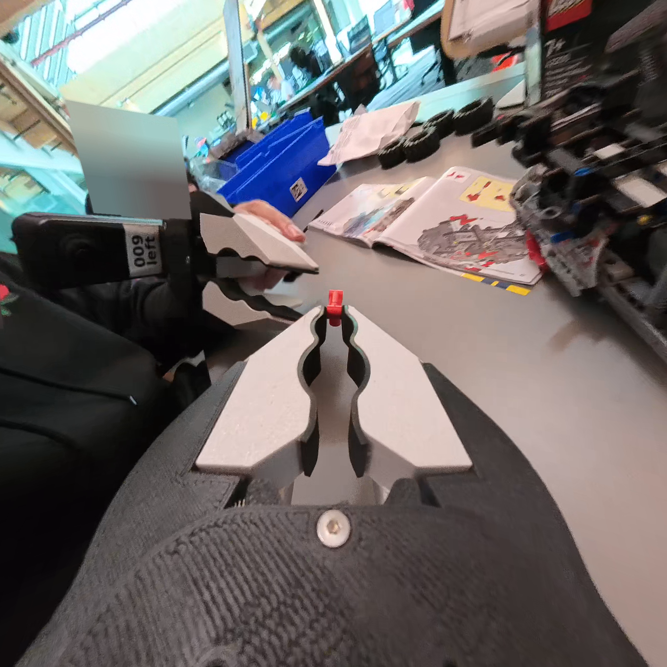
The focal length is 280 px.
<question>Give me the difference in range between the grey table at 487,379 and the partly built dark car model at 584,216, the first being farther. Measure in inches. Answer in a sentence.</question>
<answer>Along the viewing axis, the grey table at 487,379 lies beyond the partly built dark car model at 584,216 by 1.5 inches.</answer>
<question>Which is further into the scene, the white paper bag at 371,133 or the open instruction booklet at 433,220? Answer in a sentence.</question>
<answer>In terms of distance to the camera, between the white paper bag at 371,133 and the open instruction booklet at 433,220 the larger belongs to the white paper bag.</answer>
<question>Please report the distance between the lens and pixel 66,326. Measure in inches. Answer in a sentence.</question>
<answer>Pixel 66,326 has a depth from the camera of 10.8 inches.</answer>
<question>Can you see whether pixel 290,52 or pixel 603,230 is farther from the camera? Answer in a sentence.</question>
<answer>For pixel 290,52 versus pixel 603,230, the deeper object is pixel 290,52.</answer>
